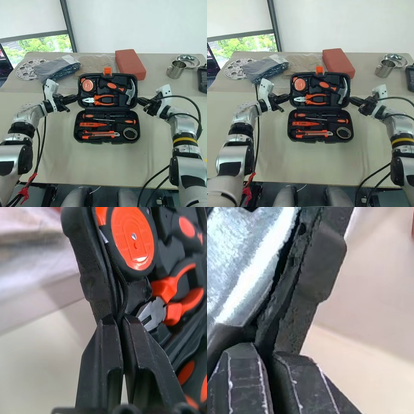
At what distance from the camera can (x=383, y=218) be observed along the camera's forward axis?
29.6cm

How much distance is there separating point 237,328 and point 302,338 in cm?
1.9

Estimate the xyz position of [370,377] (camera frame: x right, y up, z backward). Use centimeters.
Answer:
(2.6, -3.0, -18.9)

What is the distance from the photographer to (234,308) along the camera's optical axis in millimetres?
105

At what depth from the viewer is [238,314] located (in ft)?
0.345

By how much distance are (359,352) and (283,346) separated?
3.88 inches

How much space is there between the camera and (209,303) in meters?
0.109

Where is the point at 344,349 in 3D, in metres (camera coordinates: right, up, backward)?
(0.016, -0.019, -0.205)

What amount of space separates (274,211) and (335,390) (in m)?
0.049

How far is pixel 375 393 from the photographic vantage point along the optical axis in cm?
18.2

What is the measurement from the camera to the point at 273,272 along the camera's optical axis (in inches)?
4.06

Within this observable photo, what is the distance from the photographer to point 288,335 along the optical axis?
0.109 meters

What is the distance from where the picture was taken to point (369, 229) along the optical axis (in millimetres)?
289

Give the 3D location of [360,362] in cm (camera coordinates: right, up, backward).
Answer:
(2.3, -2.4, -19.7)

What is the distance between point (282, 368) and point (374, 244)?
0.649ft

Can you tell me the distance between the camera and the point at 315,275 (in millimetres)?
107
